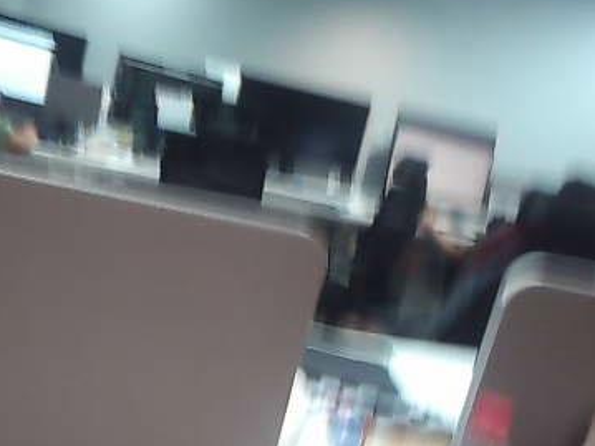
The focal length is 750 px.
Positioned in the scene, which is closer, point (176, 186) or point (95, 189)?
point (95, 189)

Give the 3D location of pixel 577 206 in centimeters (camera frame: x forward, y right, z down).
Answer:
(238.2, 85.0, -4.8)

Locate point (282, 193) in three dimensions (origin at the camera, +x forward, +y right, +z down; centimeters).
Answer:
(428.6, -8.5, -16.9)

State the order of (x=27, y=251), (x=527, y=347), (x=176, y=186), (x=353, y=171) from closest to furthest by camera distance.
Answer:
(x=27, y=251) → (x=527, y=347) → (x=176, y=186) → (x=353, y=171)

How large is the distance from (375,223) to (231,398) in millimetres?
3284

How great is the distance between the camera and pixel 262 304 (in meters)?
0.73

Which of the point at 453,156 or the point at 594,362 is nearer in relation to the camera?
the point at 594,362

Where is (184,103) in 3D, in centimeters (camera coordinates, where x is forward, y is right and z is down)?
(428.0, -64.0, -67.6)

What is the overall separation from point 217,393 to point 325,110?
3850 mm

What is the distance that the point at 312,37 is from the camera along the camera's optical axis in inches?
230.06

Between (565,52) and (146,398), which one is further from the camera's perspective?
(565,52)

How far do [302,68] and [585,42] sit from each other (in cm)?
198.5

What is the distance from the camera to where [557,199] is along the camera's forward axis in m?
2.42

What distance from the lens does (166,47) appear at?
237.93 inches

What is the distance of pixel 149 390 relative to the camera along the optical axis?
2.355 feet

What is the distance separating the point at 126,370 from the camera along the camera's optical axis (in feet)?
2.31

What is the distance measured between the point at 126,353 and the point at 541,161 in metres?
5.22

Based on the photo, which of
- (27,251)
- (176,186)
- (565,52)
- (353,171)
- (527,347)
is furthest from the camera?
(565,52)

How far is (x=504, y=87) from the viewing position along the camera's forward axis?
5.56m

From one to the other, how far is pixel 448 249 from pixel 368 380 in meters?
2.51

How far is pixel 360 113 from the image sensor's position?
4531 millimetres

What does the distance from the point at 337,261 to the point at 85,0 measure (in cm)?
342.9

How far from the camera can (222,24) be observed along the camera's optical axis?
596.1 centimetres
